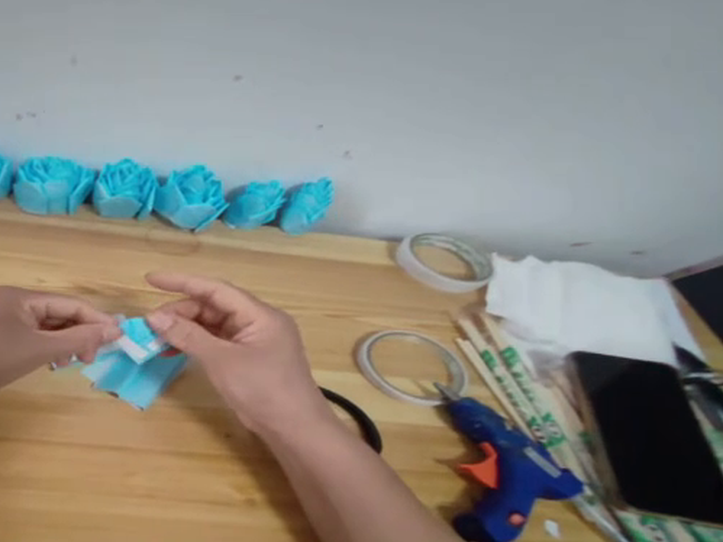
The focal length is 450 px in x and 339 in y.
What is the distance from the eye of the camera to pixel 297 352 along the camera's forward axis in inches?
10.38

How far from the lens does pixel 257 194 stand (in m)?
0.460

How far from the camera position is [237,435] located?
0.988 ft

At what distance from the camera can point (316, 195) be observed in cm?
48.0

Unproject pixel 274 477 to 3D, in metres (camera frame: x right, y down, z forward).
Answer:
(-0.039, 0.174, 0.290)

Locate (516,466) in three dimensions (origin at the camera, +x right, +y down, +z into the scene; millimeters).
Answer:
(104, 178, 381)

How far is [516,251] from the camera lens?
0.647 metres

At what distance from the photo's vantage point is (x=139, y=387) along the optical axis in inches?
10.91

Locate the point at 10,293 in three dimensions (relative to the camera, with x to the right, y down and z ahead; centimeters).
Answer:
(-16.5, 0.4, 19.7)

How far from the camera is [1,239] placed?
31.9cm

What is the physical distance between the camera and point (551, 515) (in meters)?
0.392

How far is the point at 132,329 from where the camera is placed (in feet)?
0.799

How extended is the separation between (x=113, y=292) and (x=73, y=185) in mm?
135
